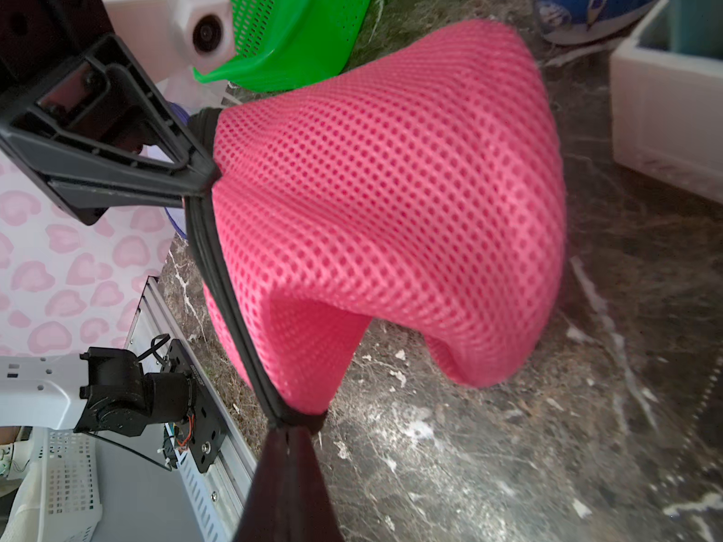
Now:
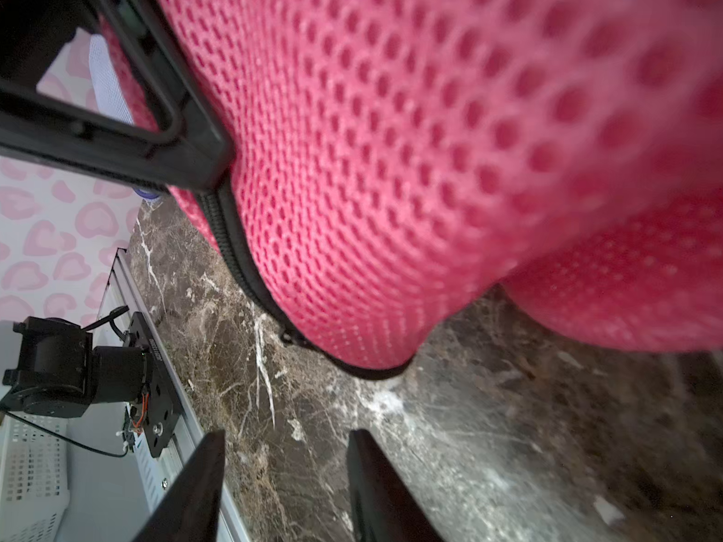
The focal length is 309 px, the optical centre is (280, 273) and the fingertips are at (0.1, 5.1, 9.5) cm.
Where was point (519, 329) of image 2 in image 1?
[520, 380]
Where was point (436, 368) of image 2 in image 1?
[459, 405]
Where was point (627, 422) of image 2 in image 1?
[592, 449]
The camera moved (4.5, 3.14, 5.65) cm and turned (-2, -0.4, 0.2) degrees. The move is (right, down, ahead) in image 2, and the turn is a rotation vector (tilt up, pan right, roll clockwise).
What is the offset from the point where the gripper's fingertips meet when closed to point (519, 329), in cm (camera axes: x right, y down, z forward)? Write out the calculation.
In image 1: (520, 380)
Lens distortion: small, but non-square pixels can throw off triangulation
Depth ≈ 13.4 cm
Right of the camera ≈ 10.4 cm
Down from the camera ≈ 2.2 cm
From the fingertips = (right, down, depth) − fingertips = (10.4, 2.2, 13.4) − (0.1, 5.1, 9.5) = (10.3, -2.9, 3.9) cm
Between the fingers? no
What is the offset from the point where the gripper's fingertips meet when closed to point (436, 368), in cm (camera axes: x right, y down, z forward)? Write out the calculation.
In image 1: (459, 405)
Lens distortion: small
With the camera's turn undone = (459, 405) rotated by (2, 0.4, -0.2) degrees = (460, 392)
Disparity in x = 460 − 436 = 24 px
Pixels from centre = 460 − 280 = 180 px
Depth = (focal length × move right − pixels from centre × move ahead) ÷ disparity = (309 × 4.5 − 180 × 5.65) ÷ 24 = (1390.5 − 1017) ÷ 24 = 373.5 ÷ 24 = 15.6 cm
Right of the camera ≈ 7.9 cm
Down from the camera ≈ 4.5 cm
From the fingertips = (right, down, depth) − fingertips = (7.9, 4.5, 15.6) − (0.1, 5.1, 9.5) = (7.8, -0.6, 6.1) cm
Between the fingers? no
